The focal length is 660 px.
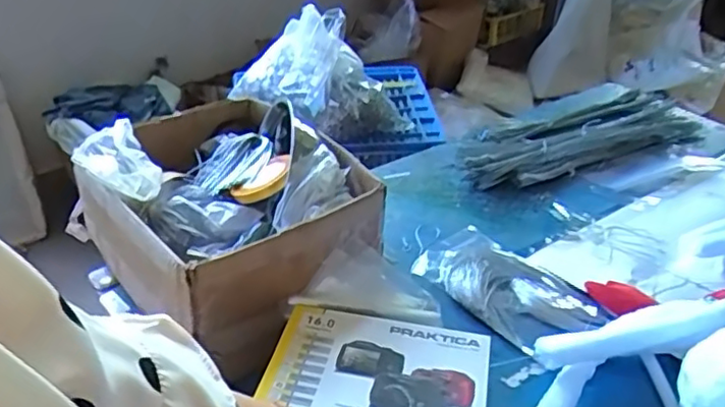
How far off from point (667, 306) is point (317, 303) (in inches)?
17.59

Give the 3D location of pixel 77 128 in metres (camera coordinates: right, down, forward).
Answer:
(-0.943, -0.248, 2.182)

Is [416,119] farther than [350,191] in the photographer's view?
Yes

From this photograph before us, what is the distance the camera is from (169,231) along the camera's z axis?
32.81 inches

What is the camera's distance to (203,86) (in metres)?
2.742

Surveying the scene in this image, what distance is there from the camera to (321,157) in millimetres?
834

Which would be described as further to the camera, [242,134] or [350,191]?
[242,134]

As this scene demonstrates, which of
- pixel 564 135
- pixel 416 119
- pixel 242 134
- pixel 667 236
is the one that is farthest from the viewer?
pixel 416 119

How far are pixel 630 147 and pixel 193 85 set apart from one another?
1.982 m

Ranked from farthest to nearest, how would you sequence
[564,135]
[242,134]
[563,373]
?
[564,135] > [242,134] > [563,373]

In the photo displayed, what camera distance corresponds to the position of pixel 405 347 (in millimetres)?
691

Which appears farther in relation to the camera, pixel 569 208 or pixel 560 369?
pixel 569 208

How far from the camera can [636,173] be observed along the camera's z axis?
1.226 meters

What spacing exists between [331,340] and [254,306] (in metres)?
0.102

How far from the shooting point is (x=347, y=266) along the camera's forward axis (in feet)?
2.568

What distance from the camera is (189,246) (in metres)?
0.820

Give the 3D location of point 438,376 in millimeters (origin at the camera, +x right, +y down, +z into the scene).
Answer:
(75, 173, 654)

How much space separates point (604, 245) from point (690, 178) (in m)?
0.304

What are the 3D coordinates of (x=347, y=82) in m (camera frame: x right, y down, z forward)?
(-0.032, -0.262, 1.431)

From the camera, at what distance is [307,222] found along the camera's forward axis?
77.1 cm

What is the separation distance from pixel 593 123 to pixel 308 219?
32.19 inches

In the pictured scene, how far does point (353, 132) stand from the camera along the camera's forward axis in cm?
142.3

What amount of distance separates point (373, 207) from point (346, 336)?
0.619ft
